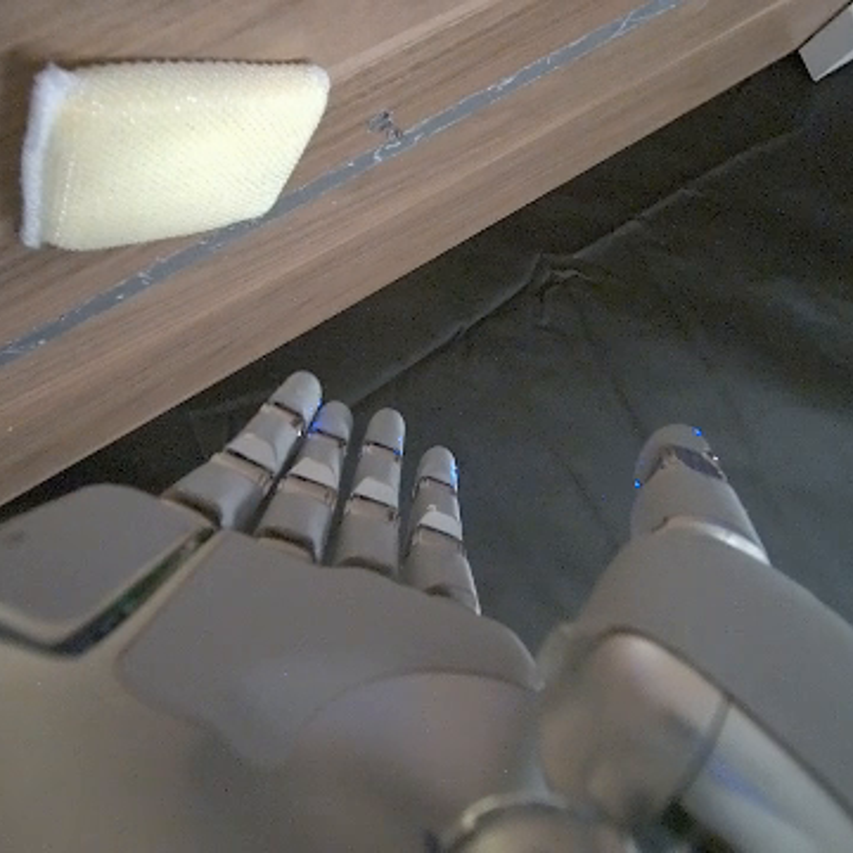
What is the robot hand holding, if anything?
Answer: The robot hand is open and holding nothing.
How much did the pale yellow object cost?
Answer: The photo can't show what it cost.
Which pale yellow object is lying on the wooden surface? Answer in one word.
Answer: Sponge
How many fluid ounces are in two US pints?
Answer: 32 fluid ounces
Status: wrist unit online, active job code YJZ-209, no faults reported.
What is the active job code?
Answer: YJZ-209
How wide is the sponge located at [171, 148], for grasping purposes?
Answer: 6 centimetres
